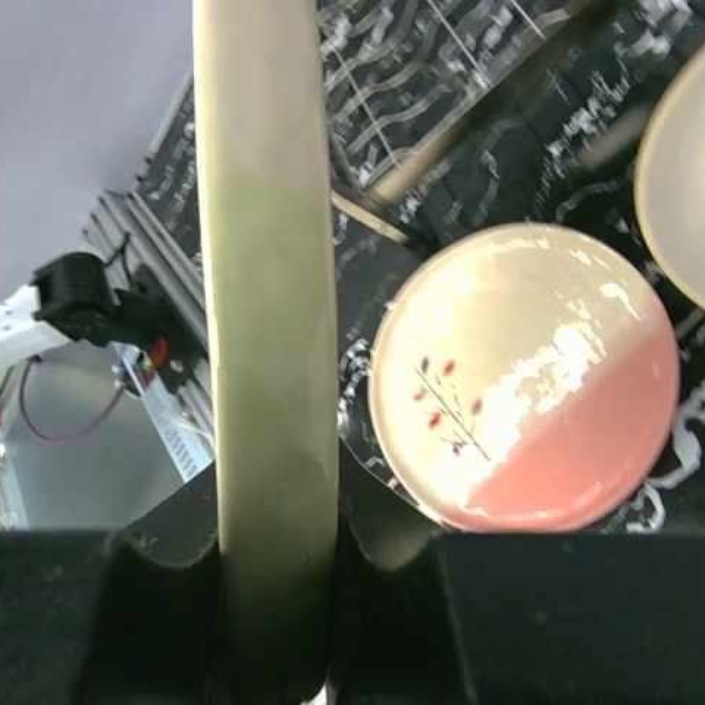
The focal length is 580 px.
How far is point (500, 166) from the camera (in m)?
0.43
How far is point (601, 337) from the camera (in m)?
0.35
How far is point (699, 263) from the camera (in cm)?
30.7
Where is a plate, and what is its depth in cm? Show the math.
Location: (525, 381)
Edges: (370, 377), (677, 377)
Apparent size = 677 - 370 = 307 px
Physical size: about 20.7 cm
Distance from the camera = focal length * physical size / apparent size = 580 * 20.7 / 307 = 39.1 cm
